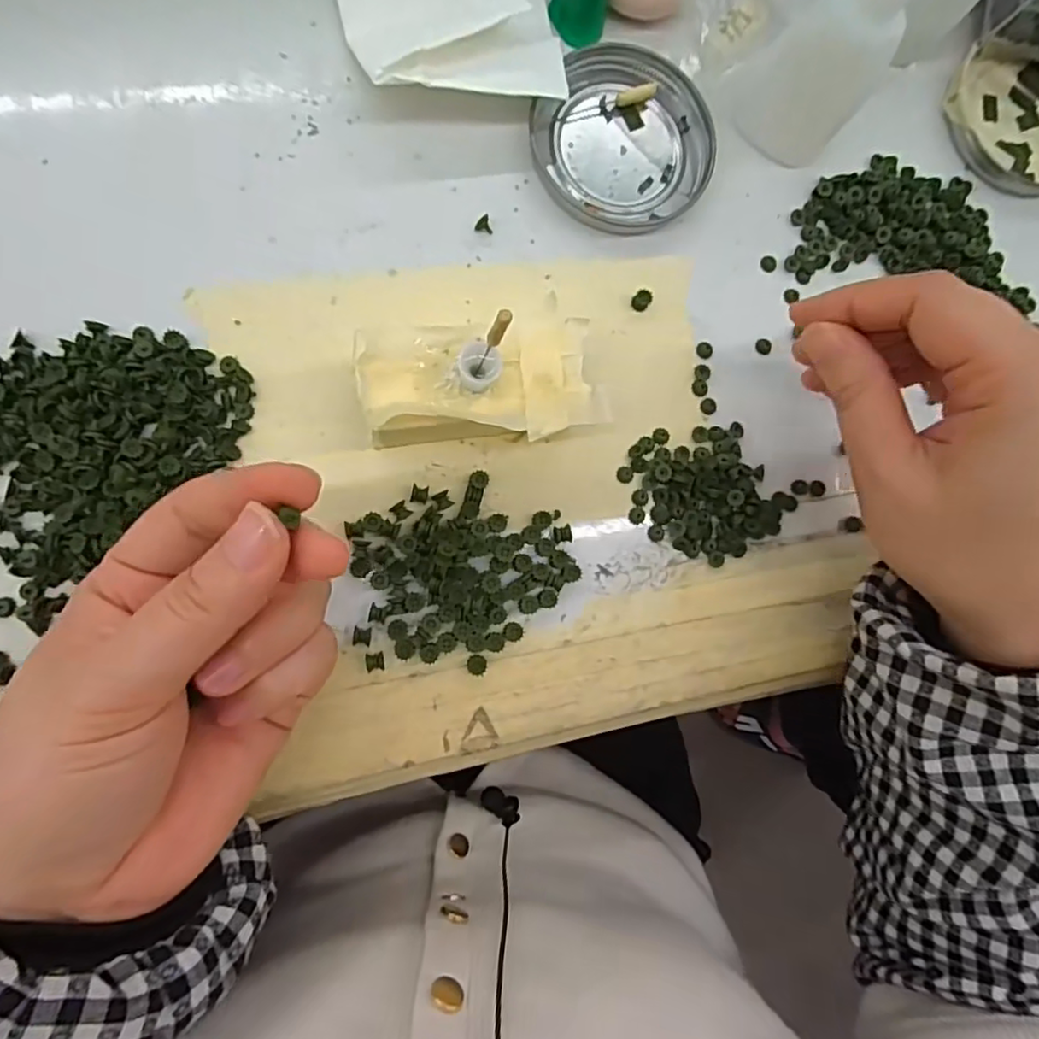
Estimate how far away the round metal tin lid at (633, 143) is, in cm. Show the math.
Endpoints: (623, 43), (623, 234)
Actual size ≈ 8.2 cm
Size in the image = 234 - 43 = 191 px
Focal length ≈ 630 px
Distance = focal length · actual size / size in the image = 630 · 8.2 / 191 = 27.0 cm
